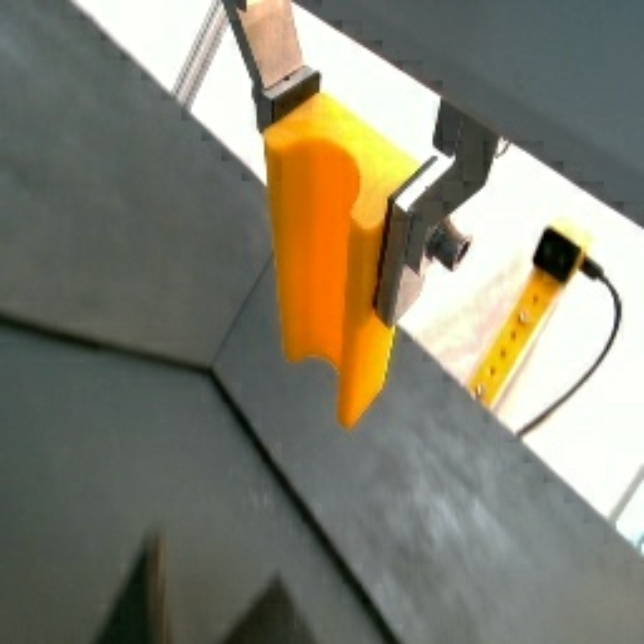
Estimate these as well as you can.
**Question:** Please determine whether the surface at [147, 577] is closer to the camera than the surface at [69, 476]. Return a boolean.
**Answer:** true

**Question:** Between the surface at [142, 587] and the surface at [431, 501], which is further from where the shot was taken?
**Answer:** the surface at [431, 501]

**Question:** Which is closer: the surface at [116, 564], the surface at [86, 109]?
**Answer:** the surface at [116, 564]

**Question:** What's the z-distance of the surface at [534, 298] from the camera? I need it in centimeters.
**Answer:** 45.1 cm

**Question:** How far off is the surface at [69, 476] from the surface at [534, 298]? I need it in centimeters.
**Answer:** 46.2 cm

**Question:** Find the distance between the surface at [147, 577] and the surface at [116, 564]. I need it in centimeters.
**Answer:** 10.5 cm

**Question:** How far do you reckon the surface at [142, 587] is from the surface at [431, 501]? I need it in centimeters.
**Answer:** 28.6 cm

